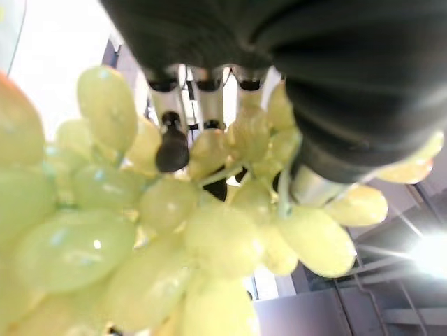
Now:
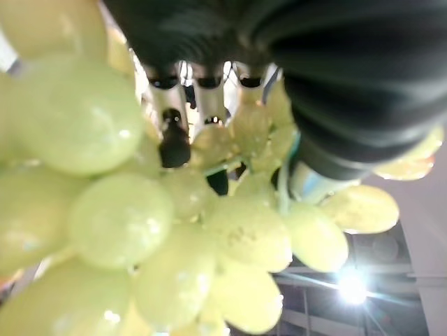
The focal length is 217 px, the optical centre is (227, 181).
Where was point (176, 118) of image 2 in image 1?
on the gripper
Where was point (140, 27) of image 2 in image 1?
on the gripper
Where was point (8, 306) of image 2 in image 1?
out of view
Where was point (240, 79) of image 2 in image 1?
on the gripper
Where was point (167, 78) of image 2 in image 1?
on the gripper
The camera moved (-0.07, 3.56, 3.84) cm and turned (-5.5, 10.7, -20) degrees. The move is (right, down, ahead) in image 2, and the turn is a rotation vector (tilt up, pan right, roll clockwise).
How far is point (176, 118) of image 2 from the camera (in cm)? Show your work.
In image 1: it moves with the camera, so can't triangulate
Estimated depth ≈ 11.4 cm
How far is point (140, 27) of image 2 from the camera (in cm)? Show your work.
In image 1: it moves with the camera, so can't triangulate
Estimated depth ≈ 6.7 cm
